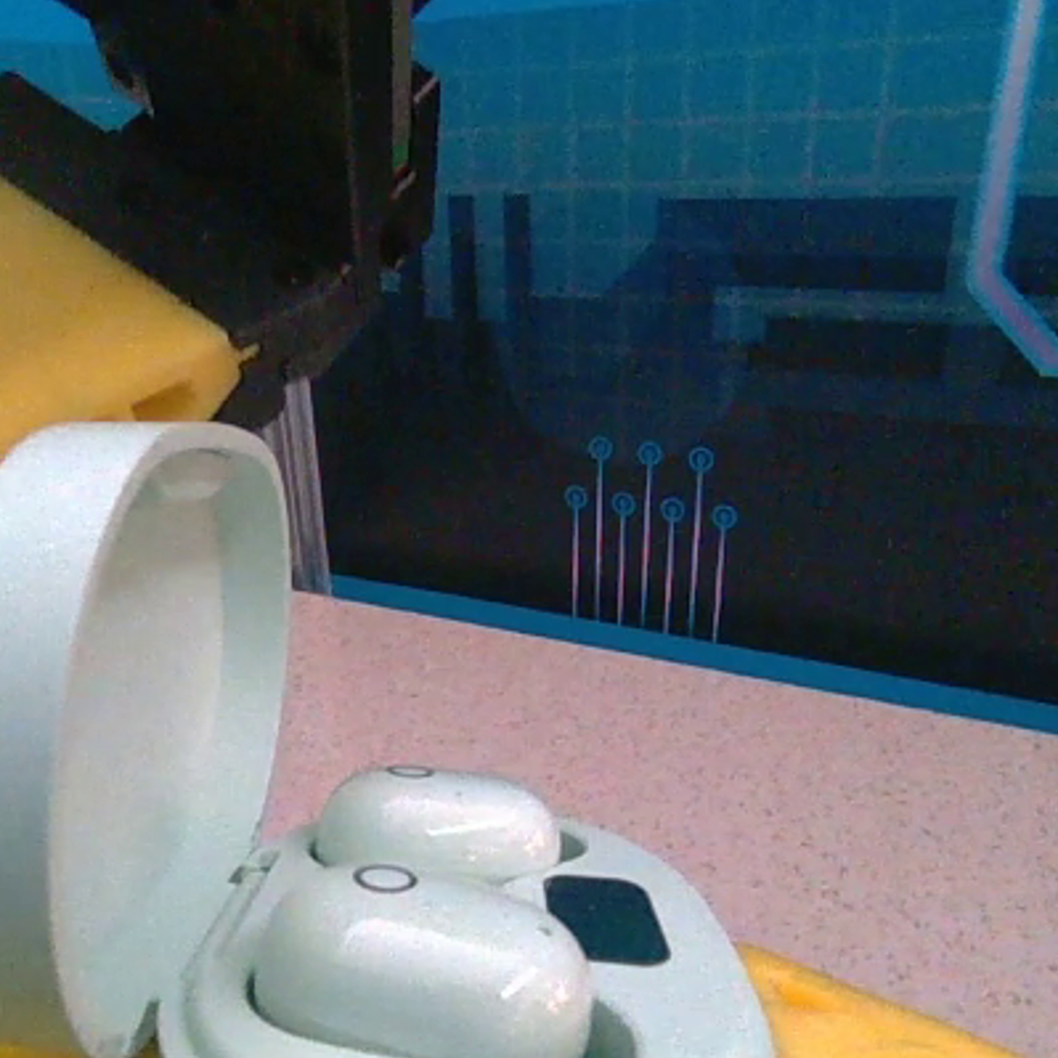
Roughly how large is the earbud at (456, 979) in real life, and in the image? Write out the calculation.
True size ≈ 2.1 cm
Opposite edges: (272, 922), (589, 1021)
Size in pixels = √((589 - 272)² + (1021 - 922)²) = 332 px
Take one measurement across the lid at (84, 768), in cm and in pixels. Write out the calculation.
True size ≈ 3.8 cm
Opposite edges: (48, 1046), (130, 425)
Size in pixels = √((130 - 48)² + (1046 - 425)²) = 626 px
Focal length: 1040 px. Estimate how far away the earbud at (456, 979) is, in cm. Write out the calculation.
Distance from the camera = focal length × true size / size in pixels = 1040 × 2.1 / 332 = 6.6 cm
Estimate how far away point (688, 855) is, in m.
0.528
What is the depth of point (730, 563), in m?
0.720
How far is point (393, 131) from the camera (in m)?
0.133
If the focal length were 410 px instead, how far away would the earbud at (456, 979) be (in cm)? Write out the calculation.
Distance from the camera = focal length × true size / size in pixels = 410 × 2.1 / 332 = 2.6 cm
